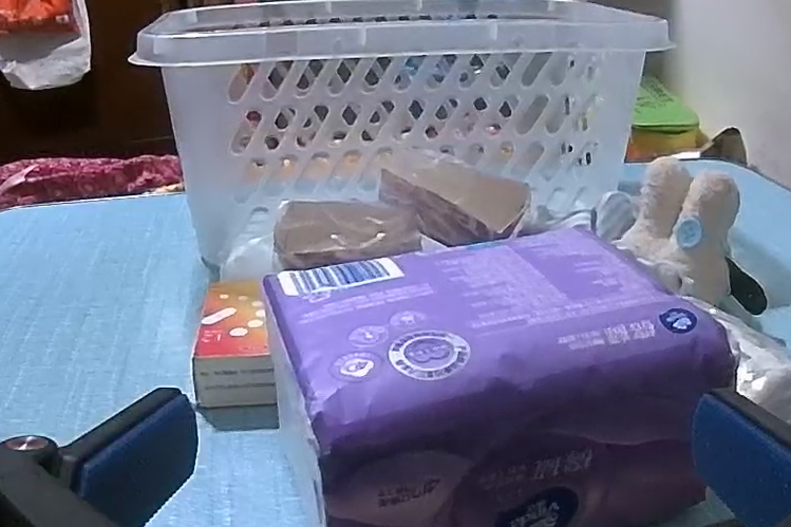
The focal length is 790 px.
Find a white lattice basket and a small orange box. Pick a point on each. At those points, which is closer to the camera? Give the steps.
White lattice basket: at (402, 102), depth ≈ 39.6 cm
Small orange box: at (233, 345), depth ≈ 29.1 cm
Comparison: 29.1 < 39.6
Answer: small orange box
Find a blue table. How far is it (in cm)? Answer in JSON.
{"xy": [43, 293], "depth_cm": 38.1}
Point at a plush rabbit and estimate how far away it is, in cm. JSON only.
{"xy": [688, 224], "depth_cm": 31.4}
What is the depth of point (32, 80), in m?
2.218
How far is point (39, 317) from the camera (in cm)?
35.5
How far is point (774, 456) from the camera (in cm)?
10.7
